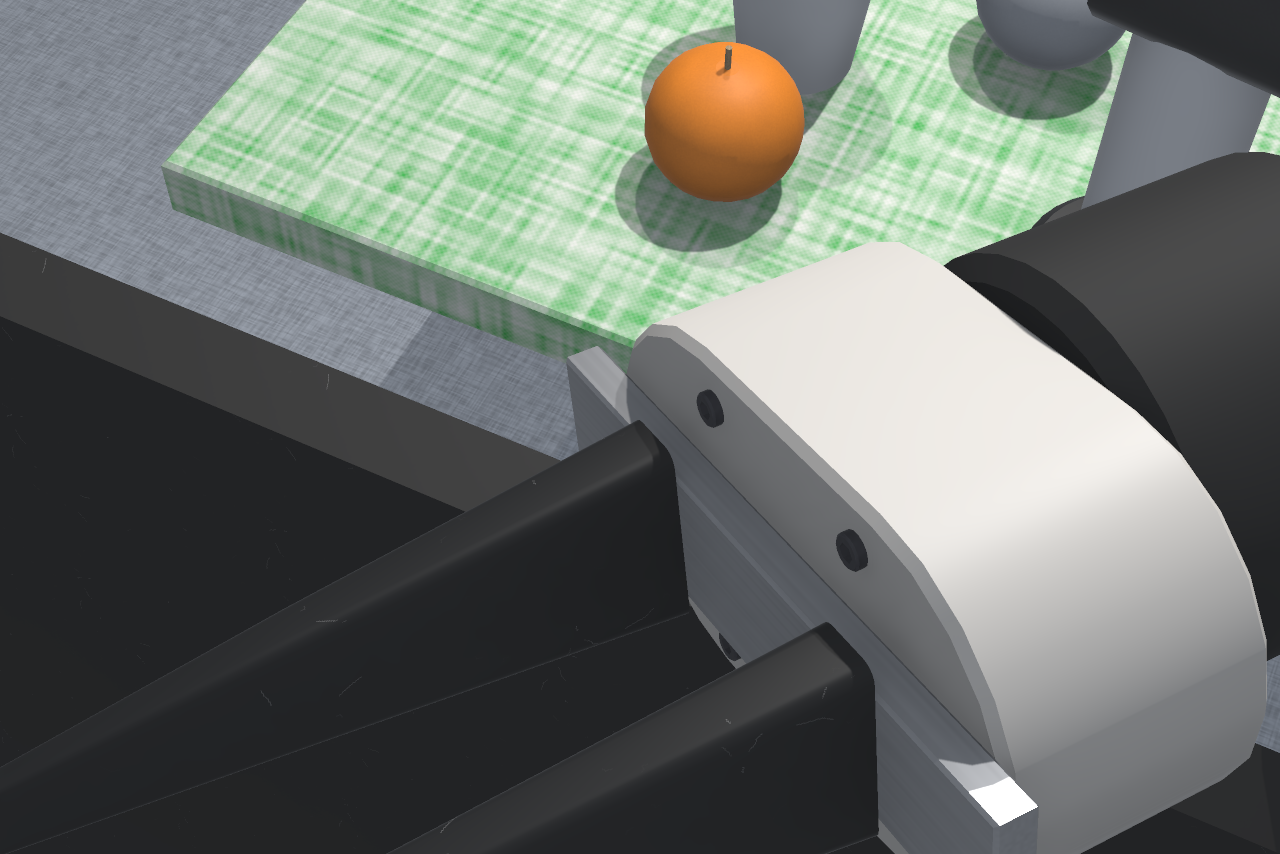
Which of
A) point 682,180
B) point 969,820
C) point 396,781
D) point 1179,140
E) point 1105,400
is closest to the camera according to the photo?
point 969,820

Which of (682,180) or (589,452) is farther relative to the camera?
(682,180)

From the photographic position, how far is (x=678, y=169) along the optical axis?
0.73 metres

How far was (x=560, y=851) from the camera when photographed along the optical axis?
210 mm

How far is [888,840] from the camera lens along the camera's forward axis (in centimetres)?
24.8

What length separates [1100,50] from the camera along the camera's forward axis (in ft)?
2.54

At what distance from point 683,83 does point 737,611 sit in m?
0.49

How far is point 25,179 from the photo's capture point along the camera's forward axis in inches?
78.45

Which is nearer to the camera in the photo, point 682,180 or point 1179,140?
point 1179,140

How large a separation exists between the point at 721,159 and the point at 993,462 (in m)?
0.51

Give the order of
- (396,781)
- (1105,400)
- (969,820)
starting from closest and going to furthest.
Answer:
(969,820), (1105,400), (396,781)

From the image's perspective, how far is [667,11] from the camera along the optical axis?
0.82 meters

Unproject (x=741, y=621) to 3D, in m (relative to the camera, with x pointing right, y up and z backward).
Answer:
(0.013, -0.026, -0.250)

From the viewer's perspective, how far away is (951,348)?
0.24 meters

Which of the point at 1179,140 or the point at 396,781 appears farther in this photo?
the point at 1179,140

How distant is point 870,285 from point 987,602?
0.06 m

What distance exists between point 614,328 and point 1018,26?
210 mm

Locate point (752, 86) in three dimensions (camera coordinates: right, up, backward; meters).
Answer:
(0.043, 0.129, -0.717)

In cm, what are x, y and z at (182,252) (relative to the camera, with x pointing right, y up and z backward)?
(-46.7, 17.8, -193.5)

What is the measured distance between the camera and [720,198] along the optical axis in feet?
2.42

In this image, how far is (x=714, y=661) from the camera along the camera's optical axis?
1.274 feet

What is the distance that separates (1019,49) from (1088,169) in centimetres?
5.7

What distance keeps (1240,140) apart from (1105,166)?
4.8cm
